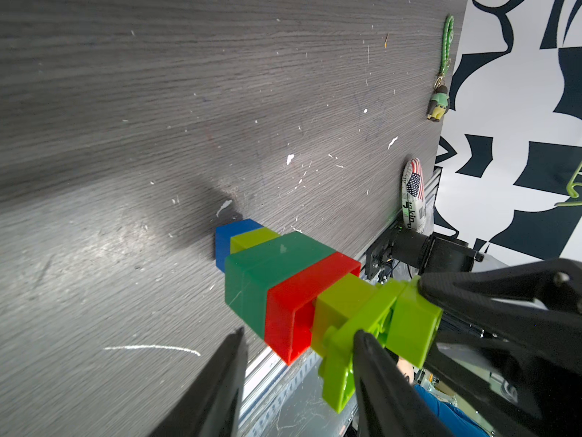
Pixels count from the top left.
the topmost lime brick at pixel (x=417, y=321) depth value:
0.121 metres
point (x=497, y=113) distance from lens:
0.535 metres
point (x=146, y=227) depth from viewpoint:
0.148 metres
